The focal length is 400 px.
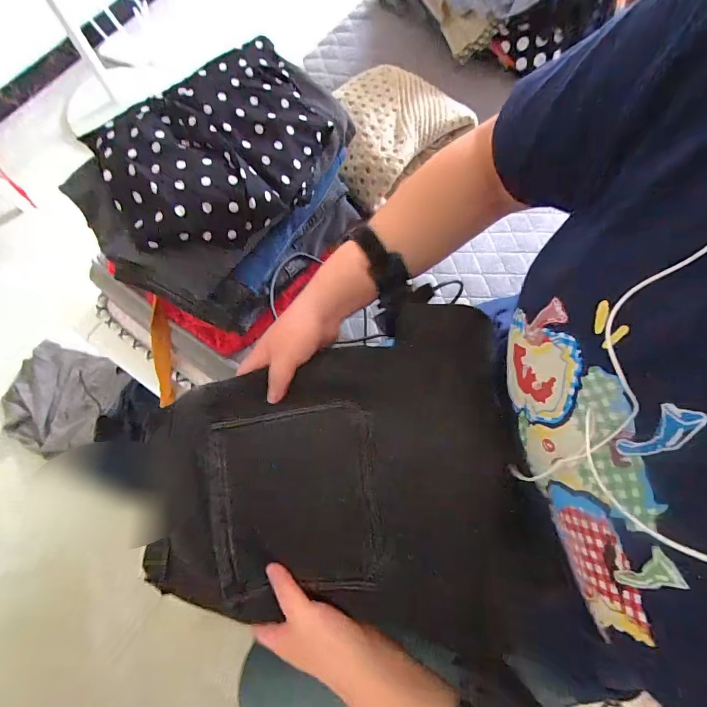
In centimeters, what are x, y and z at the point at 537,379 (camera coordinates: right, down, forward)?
(12.2, 1.7, 26.3)

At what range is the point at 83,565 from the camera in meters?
1.00

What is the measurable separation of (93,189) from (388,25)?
0.76 m

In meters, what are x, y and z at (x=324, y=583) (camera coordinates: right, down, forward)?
(-0.025, 0.201, 0.347)

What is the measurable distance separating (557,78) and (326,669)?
0.49 metres

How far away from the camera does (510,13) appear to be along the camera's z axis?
0.72 m

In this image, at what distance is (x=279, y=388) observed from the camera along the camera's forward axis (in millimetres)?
411

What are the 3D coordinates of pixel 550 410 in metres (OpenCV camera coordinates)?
(0.126, 0.036, 0.254)

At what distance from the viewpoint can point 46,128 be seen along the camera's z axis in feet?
4.98

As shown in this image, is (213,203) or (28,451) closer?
(213,203)

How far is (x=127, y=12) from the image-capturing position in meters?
1.47

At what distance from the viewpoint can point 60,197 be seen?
1329mm

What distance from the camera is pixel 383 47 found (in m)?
0.83

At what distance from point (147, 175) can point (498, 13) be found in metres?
0.73

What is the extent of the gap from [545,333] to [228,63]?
469 millimetres

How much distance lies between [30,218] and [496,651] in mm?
1689

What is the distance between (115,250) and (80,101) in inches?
52.14

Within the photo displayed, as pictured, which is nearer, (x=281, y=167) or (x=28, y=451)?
(x=281, y=167)

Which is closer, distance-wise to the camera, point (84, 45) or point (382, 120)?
point (382, 120)

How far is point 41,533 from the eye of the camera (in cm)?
101.0

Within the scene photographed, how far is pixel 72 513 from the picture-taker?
1024 millimetres

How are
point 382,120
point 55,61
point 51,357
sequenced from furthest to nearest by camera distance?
point 55,61 → point 51,357 → point 382,120

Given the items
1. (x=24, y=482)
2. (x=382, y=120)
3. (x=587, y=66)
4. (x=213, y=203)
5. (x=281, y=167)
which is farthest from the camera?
(x=24, y=482)
